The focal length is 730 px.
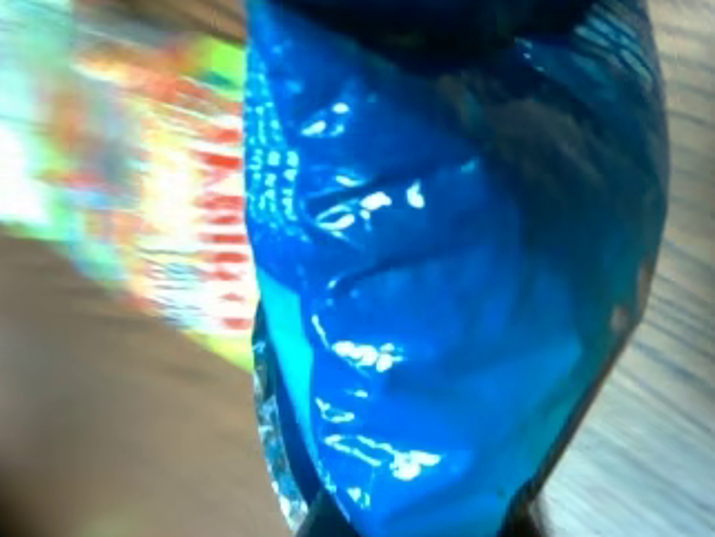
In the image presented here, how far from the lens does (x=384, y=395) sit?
6.3 cm

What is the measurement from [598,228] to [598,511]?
7.51 inches

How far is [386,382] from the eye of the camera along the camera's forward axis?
0.063 meters

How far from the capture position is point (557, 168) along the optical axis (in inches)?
2.53

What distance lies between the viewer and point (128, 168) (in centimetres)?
29.6

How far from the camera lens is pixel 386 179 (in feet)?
0.198

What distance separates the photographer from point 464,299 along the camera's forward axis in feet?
0.200

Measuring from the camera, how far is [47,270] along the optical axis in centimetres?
43.4

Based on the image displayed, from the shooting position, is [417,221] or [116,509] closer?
[417,221]

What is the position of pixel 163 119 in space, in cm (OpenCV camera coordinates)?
(-6.9, -5.4, 26.5)

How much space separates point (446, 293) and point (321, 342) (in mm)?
12

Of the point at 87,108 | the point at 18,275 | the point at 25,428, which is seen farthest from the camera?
the point at 25,428

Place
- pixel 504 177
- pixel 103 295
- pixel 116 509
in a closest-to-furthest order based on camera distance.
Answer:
pixel 504 177 < pixel 103 295 < pixel 116 509

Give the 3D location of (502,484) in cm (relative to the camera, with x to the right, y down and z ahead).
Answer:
(1.3, 1.9, 6.4)

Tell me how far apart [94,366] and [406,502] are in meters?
0.386

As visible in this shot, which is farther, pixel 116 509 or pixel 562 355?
pixel 116 509

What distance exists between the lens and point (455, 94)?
0.062 metres

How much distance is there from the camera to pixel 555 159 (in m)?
0.064

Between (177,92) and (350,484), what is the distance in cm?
22.5

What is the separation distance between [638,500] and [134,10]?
295 mm

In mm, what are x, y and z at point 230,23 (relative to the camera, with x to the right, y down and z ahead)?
(-52, -102, 299)

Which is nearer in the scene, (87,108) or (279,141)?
(279,141)

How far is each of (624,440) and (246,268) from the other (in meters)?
0.152
